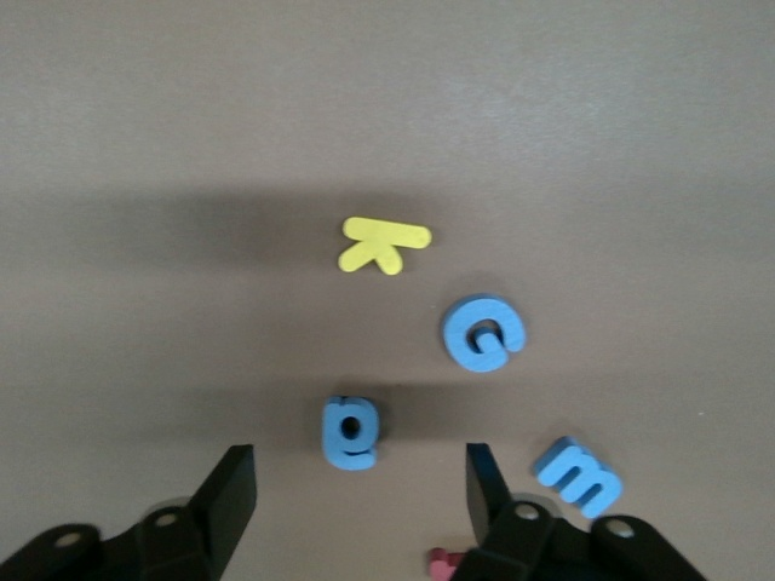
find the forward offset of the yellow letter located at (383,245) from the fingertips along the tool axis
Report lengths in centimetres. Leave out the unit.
2.9
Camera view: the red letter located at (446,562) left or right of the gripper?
right
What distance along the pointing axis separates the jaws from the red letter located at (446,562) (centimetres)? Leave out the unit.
5.2
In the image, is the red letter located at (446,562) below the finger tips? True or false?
True.
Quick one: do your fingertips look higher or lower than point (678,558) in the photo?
Higher.
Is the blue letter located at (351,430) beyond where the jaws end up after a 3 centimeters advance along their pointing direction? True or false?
True.
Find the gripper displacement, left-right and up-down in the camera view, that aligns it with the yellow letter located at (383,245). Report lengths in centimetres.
right: 0.8, then up: 7.5
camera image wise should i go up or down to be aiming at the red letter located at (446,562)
down
